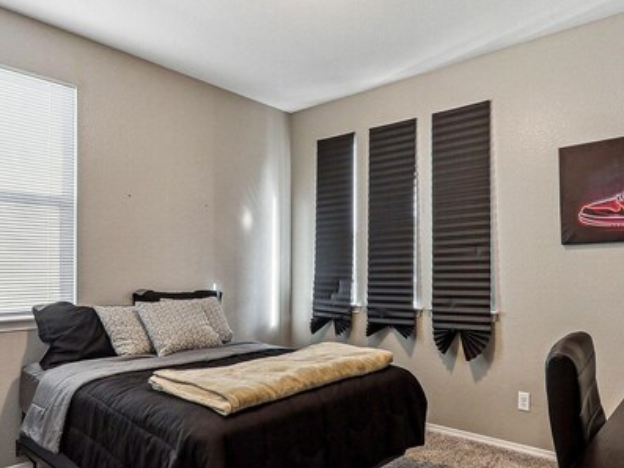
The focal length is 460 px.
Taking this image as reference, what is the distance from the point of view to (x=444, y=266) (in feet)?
11.0

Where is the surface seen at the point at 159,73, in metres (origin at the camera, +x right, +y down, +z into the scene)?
(-1.13, -1.21, 3.85)

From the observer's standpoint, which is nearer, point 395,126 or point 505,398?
point 505,398

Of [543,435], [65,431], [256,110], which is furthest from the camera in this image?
[256,110]

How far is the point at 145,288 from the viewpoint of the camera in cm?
361

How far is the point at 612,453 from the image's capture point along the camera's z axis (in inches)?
45.1

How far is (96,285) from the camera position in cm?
339

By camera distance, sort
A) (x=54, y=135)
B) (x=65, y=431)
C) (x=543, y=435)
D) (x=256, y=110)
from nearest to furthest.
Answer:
(x=65, y=431) < (x=543, y=435) < (x=54, y=135) < (x=256, y=110)

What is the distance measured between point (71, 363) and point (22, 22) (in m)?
2.13

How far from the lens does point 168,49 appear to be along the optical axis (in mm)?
3575

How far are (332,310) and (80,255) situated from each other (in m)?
1.97

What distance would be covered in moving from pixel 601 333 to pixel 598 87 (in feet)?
5.02

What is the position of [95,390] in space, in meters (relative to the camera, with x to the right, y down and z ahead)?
(-1.02, 0.75, 2.31)

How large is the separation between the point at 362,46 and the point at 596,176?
5.94 ft

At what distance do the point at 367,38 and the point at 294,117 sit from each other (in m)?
1.61

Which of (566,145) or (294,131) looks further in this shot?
(294,131)

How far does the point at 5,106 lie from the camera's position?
3152 millimetres

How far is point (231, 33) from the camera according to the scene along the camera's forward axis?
332 cm

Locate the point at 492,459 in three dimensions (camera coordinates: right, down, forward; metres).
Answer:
(1.18, 1.47, 2.78)

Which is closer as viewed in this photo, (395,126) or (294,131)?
(395,126)

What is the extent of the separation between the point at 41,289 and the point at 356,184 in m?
2.43

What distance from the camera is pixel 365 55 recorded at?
138 inches

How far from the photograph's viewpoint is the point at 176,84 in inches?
155
